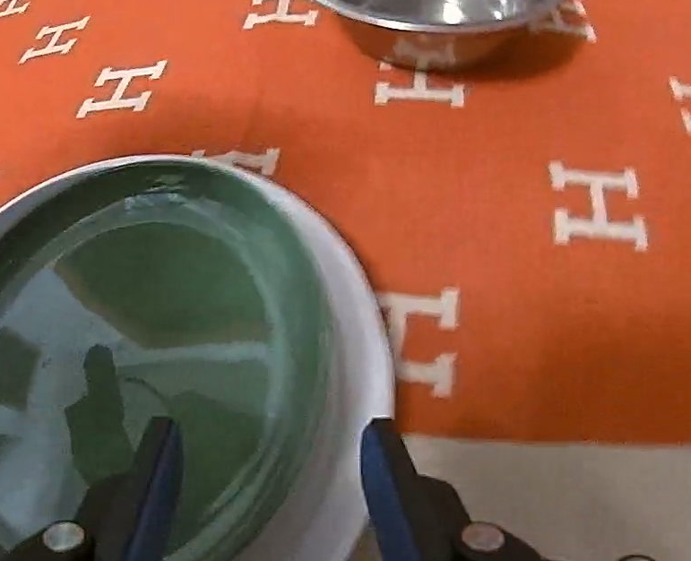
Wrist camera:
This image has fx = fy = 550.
- the point at x=643, y=220/the point at x=402, y=408 closer to camera: The point at x=402, y=408
- the point at x=324, y=336 vs the point at x=539, y=99 nearer: The point at x=324, y=336
- range to the point at x=199, y=349: 0.191 m
- the point at x=358, y=496 depth value: 0.163 m
- the point at x=163, y=269 depth (from camera): 0.206 m
- dist the point at x=643, y=220 to the point at x=163, y=269: 0.211 m
